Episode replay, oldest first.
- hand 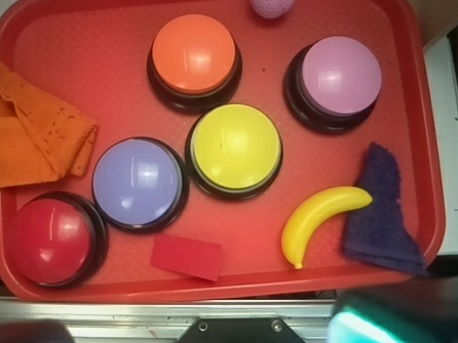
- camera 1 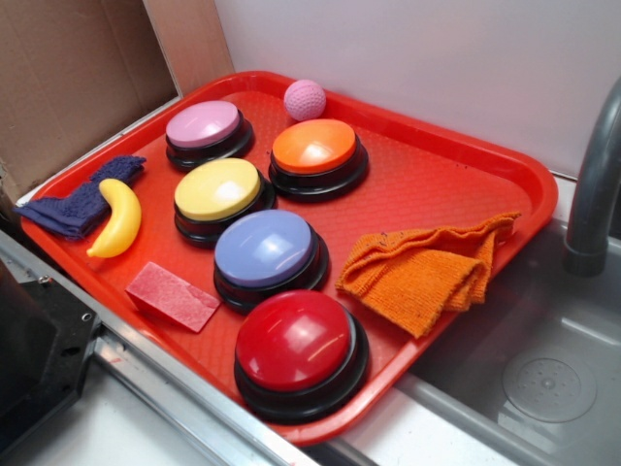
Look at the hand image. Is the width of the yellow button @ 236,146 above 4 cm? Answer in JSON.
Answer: {"result": true}
